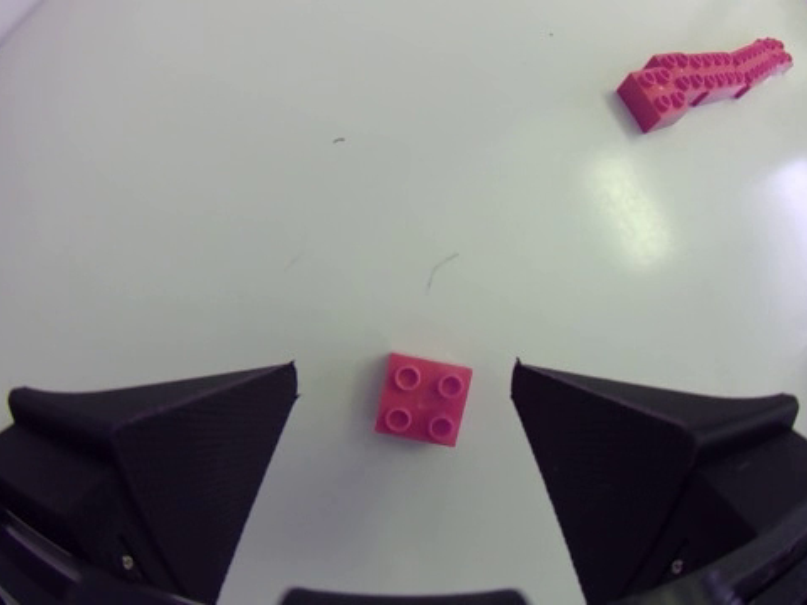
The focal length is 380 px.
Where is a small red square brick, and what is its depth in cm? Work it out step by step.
Location: (424, 400)
Opposite edges: (380, 391), (462, 408)
Size in pixels = √((462 − 380)² + (408 − 391)²) = 84 px
Physical size ≈ 3.2 cm
Depth = focal length × physical size ÷ size in pixels = 380 × 3.2 ÷ 84 = 14.5 cm
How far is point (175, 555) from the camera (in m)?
0.047
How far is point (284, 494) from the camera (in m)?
0.148
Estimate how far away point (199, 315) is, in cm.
16.2
